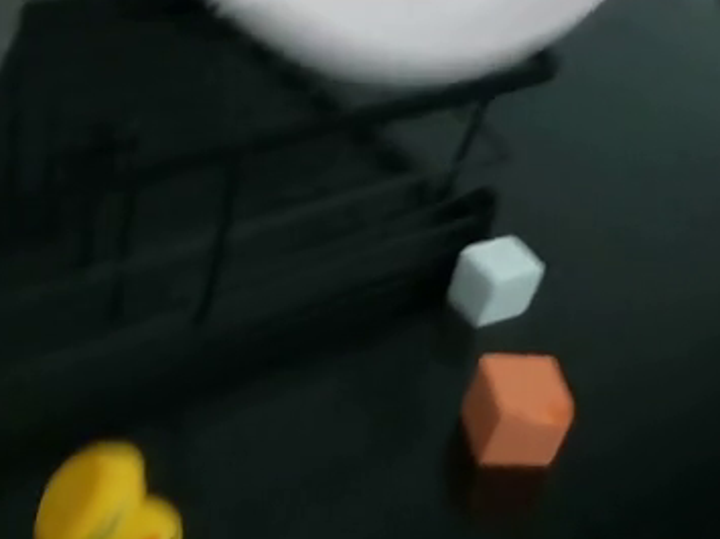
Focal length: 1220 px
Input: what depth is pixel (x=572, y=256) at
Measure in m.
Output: around 0.702 m
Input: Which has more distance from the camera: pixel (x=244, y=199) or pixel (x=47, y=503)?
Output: pixel (x=244, y=199)
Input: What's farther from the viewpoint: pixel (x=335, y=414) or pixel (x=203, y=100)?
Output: pixel (x=203, y=100)
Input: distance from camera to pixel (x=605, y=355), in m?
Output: around 0.635 m
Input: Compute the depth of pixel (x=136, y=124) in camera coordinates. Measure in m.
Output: around 0.697 m
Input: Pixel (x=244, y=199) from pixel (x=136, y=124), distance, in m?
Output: around 0.082 m
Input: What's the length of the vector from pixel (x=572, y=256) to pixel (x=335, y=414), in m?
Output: around 0.214 m
